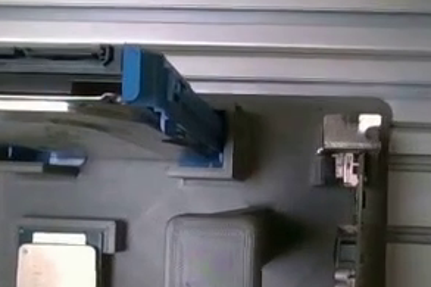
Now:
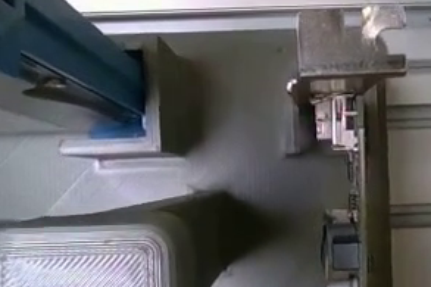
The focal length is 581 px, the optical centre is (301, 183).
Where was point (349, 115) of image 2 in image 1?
[354, 165]
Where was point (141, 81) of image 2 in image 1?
[223, 131]
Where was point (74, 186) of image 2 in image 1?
[165, 196]
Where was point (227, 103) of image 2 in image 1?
[275, 145]
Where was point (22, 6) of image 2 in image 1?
[181, 103]
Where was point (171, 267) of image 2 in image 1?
[253, 240]
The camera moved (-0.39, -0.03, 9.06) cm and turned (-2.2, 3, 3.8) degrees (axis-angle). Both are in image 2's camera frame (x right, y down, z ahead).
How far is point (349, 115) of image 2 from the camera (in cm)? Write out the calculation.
Same point in image 1: (354, 165)
Lens distortion: small
Corrected for the turn = (354, 165) rotated by (2.2, -3, -3.8) degrees = (321, 140)
Parallax in x = 321 - 349 = -28 px
Pixels from centre = 321 - 301 = 20 px
Depth = (focal length * move right - pixels from centre * move ahead) / parallax = (581 * (-0.39) - 20 * 9.06) / (-28) = (-226.59 - 181.2) / (-28) = -407.79 / (-28) = 14.6 cm
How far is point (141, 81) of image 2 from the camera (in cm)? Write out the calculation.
Same point in image 1: (223, 131)
Lens distortion: small
Corrected for the turn = (223, 131) rotated by (2.2, -3, -3.8) degrees = (187, 114)
Parallax in x = 187 - 141 = 46 px
Pixels from centre = 187 - 301 = -114 px
Depth = (focal length * move right - pixels from centre * move ahead) / parallax = (581 * (-0.39) - (-114) * 9.06) / 46 = (-226.59 - (-1032.84)) / 46 = 806.25 / 46 = 17.5 cm
